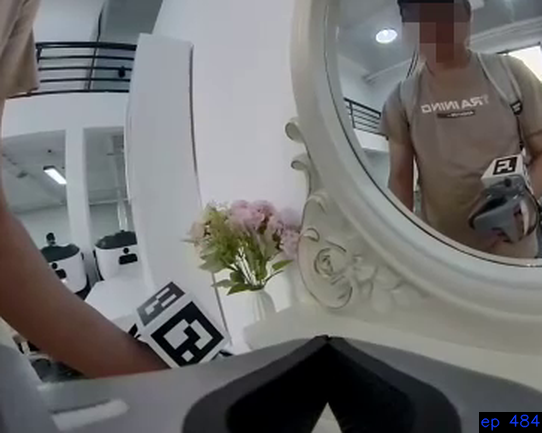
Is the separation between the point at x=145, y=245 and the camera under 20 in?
Nope.
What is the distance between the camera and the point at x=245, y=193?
23.8 in or so.
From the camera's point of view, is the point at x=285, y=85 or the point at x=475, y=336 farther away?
The point at x=285, y=85, it's more distant.
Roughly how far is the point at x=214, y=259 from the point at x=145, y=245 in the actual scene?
About 21.6 in.
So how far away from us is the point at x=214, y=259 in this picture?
Estimated at 17.6 in.
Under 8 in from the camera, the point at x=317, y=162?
Nope.
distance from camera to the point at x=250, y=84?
20.7 in.
